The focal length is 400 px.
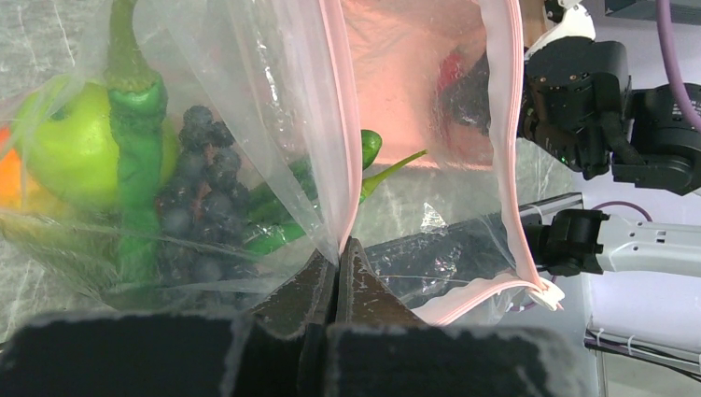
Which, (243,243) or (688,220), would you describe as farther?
(688,220)

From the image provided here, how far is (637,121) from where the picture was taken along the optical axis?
1.103 ft

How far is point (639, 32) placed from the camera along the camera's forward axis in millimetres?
694

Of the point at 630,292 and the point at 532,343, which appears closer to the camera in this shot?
the point at 532,343

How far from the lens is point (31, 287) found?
287 mm

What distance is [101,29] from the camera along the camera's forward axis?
0.295 m

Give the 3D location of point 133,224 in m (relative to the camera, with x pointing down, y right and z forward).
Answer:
(0.017, -0.141, 0.263)

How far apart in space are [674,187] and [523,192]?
0.367 metres

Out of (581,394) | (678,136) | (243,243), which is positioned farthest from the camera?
(678,136)

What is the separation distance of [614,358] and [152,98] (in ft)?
3.265

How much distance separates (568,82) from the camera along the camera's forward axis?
306mm

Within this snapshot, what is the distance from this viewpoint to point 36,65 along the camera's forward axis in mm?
293

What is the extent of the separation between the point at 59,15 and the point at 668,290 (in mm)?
950

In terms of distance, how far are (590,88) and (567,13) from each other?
0.124 m

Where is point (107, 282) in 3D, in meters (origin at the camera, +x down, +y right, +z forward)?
(0.058, -0.168, 0.282)

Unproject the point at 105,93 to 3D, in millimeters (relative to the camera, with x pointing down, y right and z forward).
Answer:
(-63, -146, 243)

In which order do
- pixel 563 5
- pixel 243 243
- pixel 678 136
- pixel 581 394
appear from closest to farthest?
pixel 581 394
pixel 243 243
pixel 678 136
pixel 563 5

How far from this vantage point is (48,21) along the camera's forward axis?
29.7cm

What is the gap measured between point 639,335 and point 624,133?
624 millimetres

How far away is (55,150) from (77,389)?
0.257 m

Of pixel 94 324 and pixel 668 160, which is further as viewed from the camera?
pixel 668 160

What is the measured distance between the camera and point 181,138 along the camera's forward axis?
10.07 inches

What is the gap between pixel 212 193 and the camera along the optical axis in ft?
0.857
